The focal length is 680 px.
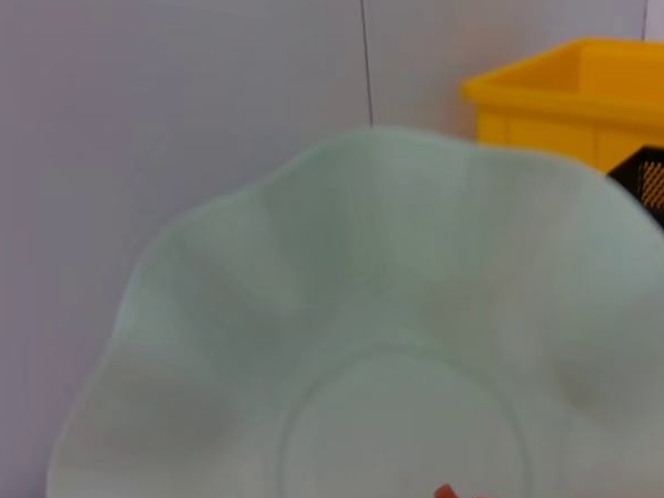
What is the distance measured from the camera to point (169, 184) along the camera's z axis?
0.332 meters

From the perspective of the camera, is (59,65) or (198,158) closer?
(59,65)

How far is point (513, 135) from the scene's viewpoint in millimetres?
437

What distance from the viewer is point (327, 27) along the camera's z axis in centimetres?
37.8

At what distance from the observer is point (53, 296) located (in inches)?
12.01

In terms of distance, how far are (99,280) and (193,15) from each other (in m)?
0.131

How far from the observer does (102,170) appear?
1.004ft

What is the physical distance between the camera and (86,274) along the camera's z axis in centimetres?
31.4

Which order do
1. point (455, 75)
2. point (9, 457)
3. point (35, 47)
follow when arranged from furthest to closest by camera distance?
point (455, 75) > point (9, 457) > point (35, 47)

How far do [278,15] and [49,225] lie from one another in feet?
0.512

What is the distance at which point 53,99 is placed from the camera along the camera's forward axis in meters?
0.283

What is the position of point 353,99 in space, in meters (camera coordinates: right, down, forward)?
(0.013, -0.089, 0.407)

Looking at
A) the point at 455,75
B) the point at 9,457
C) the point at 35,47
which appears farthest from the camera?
the point at 455,75

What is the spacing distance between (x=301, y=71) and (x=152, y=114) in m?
0.094

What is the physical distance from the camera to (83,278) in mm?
313

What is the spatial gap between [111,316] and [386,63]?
0.222 meters

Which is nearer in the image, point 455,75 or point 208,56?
point 208,56

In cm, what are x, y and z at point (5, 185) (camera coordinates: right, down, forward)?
(-13.3, -2.6, 27.9)

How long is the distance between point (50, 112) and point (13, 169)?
0.028 metres

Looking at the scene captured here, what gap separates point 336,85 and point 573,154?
14.7 centimetres

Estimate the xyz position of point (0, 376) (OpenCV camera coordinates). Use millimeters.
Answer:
(-145, 56, 297)

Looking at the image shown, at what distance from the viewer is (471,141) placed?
0.507m

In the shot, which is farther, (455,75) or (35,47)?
(455,75)
